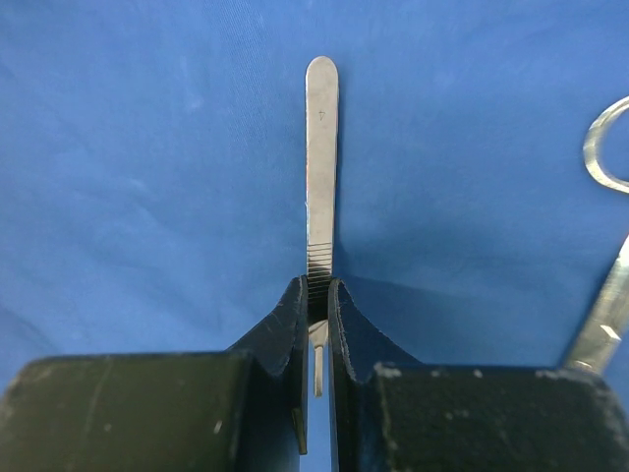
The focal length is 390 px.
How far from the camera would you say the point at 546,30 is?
4.31 inches

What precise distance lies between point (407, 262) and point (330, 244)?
0.094 feet

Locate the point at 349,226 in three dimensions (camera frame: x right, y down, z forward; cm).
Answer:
(1.0, -0.6, 14.3)

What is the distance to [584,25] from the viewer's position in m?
0.107

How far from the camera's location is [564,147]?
11.5cm

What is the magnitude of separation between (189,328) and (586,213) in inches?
6.50

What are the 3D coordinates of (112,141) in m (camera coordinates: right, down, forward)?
(-0.090, -0.043, 0.165)

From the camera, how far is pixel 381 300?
148 mm

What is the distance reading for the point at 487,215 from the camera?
5.01 inches

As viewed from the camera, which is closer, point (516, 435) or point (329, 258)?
point (516, 435)

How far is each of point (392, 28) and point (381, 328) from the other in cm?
10.6

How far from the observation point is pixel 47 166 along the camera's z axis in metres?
0.180

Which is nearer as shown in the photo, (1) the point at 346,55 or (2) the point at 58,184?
(1) the point at 346,55

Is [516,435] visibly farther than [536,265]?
No

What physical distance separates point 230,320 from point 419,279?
0.085m

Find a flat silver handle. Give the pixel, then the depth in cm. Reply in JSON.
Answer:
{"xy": [321, 147], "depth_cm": 13.3}

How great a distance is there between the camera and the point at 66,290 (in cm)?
20.1

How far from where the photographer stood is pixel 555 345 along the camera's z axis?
5.23 inches
